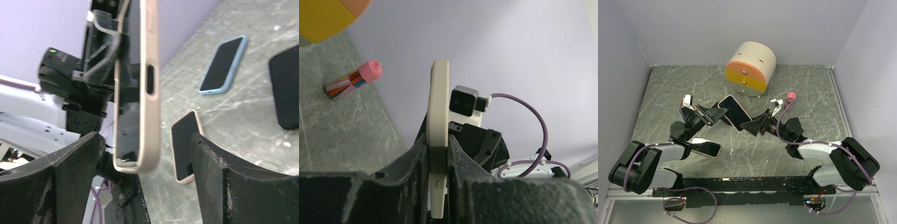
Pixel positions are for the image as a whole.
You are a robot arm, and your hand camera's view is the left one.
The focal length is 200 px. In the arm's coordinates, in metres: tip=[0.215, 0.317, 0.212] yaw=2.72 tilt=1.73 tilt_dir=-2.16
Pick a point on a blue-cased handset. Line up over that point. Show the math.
Blue-cased handset: at (223, 63)
Where the gripper would land: (145, 136)
Gap right in the picture ~ 0.057 m
Gap up in the picture ~ 0.315 m
Picture right, in the arm's axes = (cos(yaw), sin(yaw)) = (cos(2.72), sin(2.72)) = (-0.912, 0.409)
Picture up, in the arm's axes = (-sin(yaw), cos(yaw)) = (-0.409, -0.912)
Move = gap right * picture right + gap up * picture up = 0.057 * (-0.912, 0.409) + 0.315 * (-0.409, -0.912) = (-0.181, -0.264) m
Target = tip + move = (0.215, 0.317) + (-0.181, -0.264) = (0.034, 0.053) m
Length of the move = sqrt((-0.181)**2 + (-0.264)**2) = 0.320 m
Lined up to begin with (within 0.02 m)? 0.320 >= 0.02, so no
